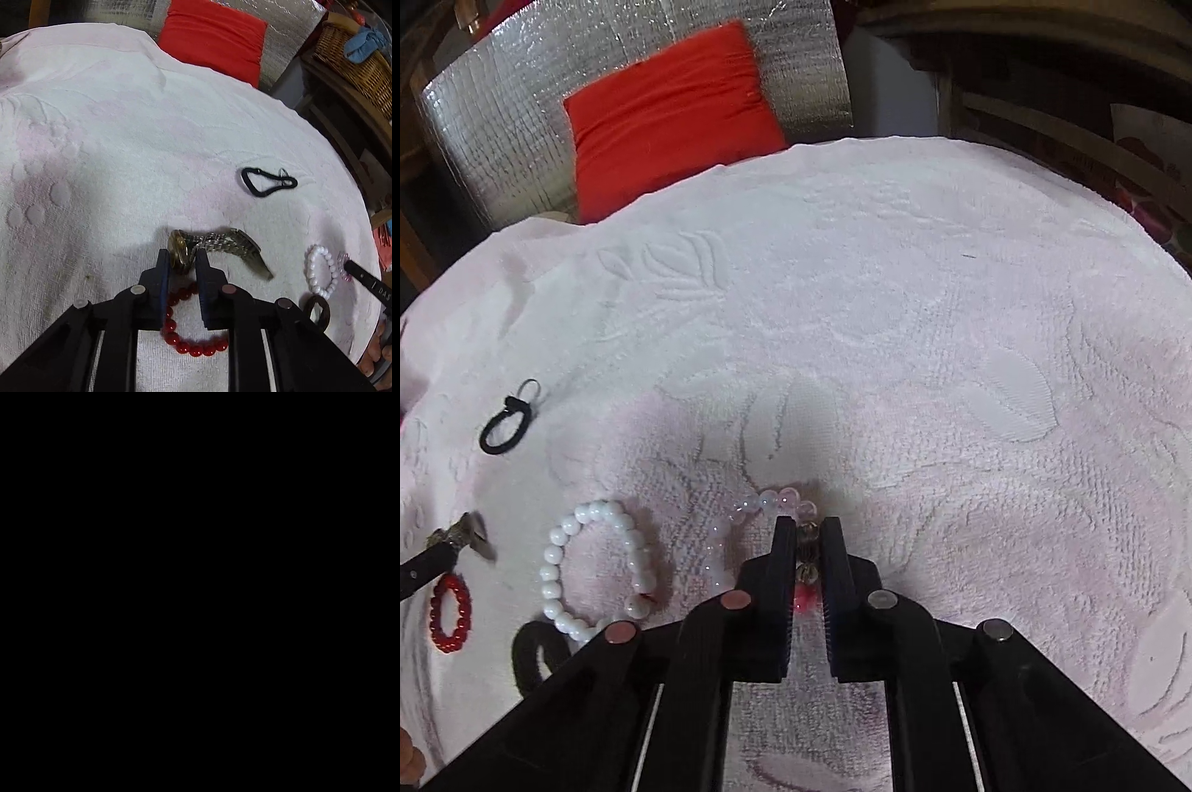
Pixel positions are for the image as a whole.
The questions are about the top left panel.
How far away from the viewer does the wristwatch at pixel (179, 252) sit, in m?
Answer:
0.117 m.
Has the point at (141, 283) got more than 0.03 m of space between it and the camera?
Answer:
Yes.
Is the white towel at pixel (119, 150) in excess of 0.3 m from the lens?
Answer:
No.
